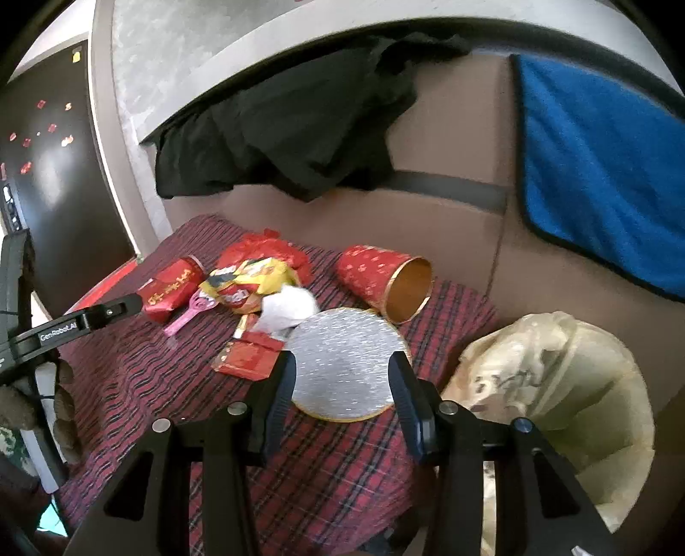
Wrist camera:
How far is pixel <253, 345> away from the red tube at <380, 282>? In meters, please. Round it.
Answer: It's about 0.13 metres.
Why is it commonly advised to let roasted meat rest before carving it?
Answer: Resting allows the meat to retain more of its juices when it is carved.
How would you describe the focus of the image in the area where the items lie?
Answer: The items are reasonably sharp and can be distinguished clearly.
What's the camera depth reading for pixel <519, 258>? In meters, please. Round it.
Answer: I'd say 0.22 metres.
What's the distance to pixel <425, 187> from the camera position? In meters, please. Round it.
Answer: I'd say 0.25 metres.
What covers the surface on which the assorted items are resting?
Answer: The items are resting on a dark red and purplish striped or checked cloth.
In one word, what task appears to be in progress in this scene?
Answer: Cleaning
How far off is the cream trash bag at <556, 393> from the round silver disc at <346, 364>? In meters, please. Round it.
Answer: 0.25 metres
